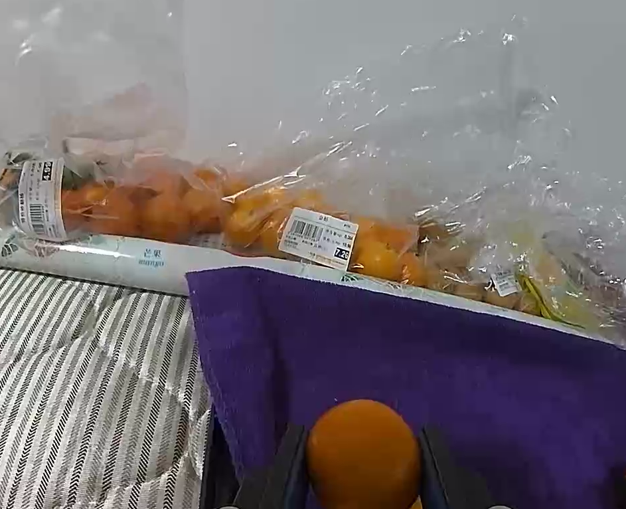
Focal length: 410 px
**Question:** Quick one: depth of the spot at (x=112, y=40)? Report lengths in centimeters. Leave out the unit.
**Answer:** 18.0

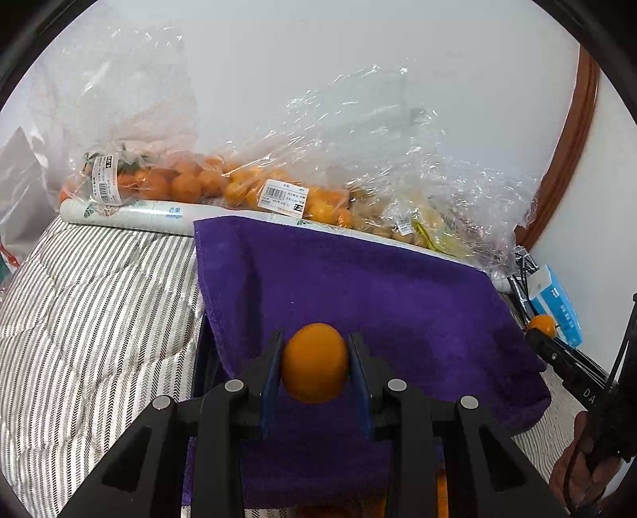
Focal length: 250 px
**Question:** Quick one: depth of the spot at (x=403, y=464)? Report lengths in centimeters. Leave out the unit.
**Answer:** 4.3

